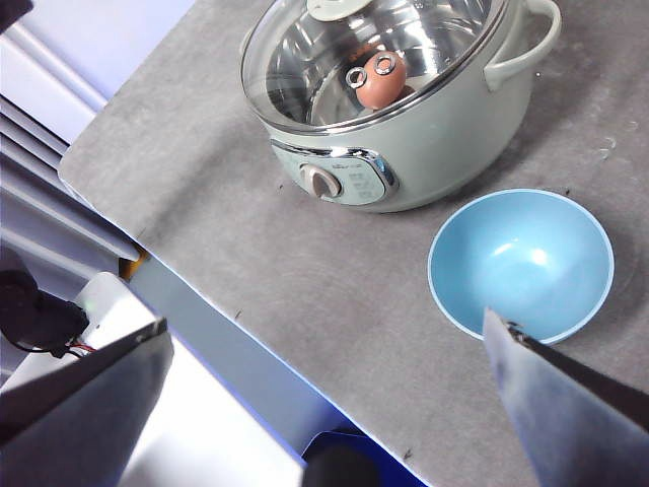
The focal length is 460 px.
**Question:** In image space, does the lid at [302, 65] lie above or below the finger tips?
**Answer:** Above

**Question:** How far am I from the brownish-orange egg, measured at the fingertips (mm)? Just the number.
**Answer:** 337

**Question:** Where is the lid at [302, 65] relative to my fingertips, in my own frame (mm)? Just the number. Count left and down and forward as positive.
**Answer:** 30, -71, 387

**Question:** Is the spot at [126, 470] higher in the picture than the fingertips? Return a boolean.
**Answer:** False

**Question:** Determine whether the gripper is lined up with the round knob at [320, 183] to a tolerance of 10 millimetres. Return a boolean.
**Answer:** False

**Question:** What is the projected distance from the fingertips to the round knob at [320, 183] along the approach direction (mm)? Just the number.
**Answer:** 264

